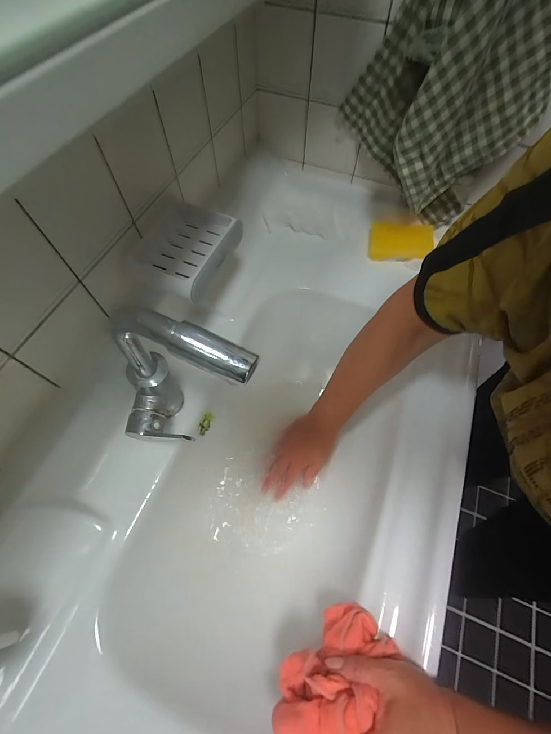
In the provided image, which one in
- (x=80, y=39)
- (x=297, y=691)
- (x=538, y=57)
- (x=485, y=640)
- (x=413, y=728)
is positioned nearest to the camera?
(x=80, y=39)

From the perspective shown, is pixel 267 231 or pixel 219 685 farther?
pixel 267 231

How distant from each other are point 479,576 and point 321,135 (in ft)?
3.067

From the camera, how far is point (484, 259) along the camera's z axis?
248mm

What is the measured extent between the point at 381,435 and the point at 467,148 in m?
0.422

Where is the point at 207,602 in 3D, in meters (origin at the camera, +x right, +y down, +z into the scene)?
(-0.090, 0.310, 0.413)

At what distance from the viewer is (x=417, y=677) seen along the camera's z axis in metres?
0.278

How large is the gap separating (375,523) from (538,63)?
0.586 metres

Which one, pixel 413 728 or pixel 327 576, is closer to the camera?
pixel 413 728

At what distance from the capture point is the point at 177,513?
1.548ft

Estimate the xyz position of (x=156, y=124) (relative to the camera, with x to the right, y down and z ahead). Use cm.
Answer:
(-13.4, -27.4, 35.4)

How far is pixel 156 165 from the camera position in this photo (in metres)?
0.393

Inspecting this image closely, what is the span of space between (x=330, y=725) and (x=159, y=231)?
53.2cm

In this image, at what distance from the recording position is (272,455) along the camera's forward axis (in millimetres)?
535

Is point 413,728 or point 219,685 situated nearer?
point 413,728

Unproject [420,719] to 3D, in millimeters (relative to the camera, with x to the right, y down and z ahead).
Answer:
(117, 285, 253)

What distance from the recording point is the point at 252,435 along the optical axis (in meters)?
0.527

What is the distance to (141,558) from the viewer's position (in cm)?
42.4

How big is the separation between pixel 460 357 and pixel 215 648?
49.4 cm

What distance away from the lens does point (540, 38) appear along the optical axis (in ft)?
1.104

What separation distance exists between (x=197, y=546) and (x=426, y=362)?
0.438 m

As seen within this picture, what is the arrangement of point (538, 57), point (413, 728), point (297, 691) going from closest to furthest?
point (413, 728)
point (297, 691)
point (538, 57)

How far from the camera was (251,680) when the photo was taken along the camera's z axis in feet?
1.166
